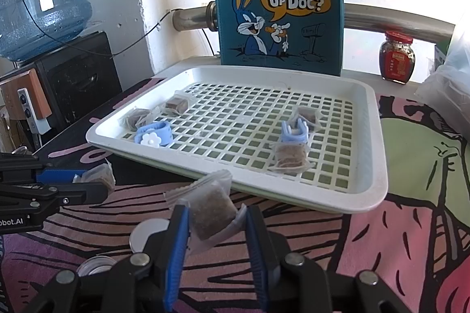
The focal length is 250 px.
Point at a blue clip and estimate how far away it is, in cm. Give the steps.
Location: (289, 135)
Edges: (281, 129), (308, 130)
Size in the image = √((308 − 281)² + (130 − 129)²) = 27 px
Actual size ≈ 2.7 cm
Distance = focal length × actual size / size in the image = 250 × 2.7 / 27 = 25.0 cm
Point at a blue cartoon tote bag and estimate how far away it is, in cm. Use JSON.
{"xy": [280, 5], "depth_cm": 41.8}
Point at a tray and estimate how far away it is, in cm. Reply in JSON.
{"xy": [232, 124], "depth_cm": 29.8}
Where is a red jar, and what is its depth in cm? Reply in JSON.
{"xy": [395, 57], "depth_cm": 37.9}
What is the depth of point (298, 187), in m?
0.165
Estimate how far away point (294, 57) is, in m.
0.454
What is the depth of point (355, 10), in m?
0.425
